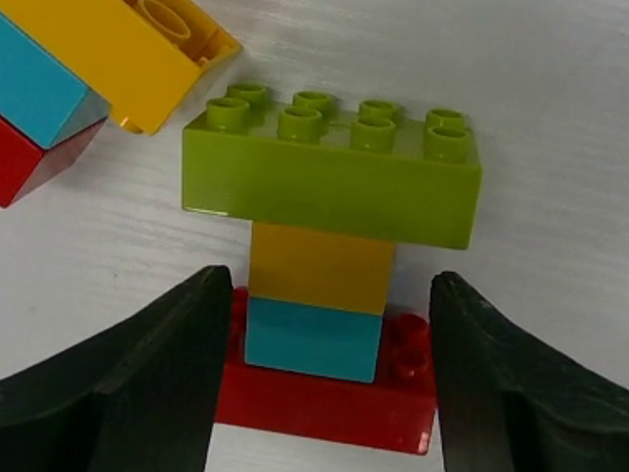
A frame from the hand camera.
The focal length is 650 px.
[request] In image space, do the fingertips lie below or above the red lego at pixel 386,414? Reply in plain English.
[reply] The fingertips appear above the red lego at pixel 386,414 in the photo.
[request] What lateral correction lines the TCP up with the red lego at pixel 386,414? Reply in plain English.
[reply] Compared with the fingertips, the red lego at pixel 386,414 sits off to the side by 1.5 centimetres right.
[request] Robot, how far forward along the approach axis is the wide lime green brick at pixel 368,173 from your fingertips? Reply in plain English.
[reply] The fingertips would come level with the wide lime green brick at pixel 368,173 after a forward move of 0.8 centimetres.
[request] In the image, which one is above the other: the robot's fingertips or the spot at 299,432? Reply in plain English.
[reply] In the image, the robot's fingertips are above the spot at 299,432.
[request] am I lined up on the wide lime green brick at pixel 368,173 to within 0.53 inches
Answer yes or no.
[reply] No.
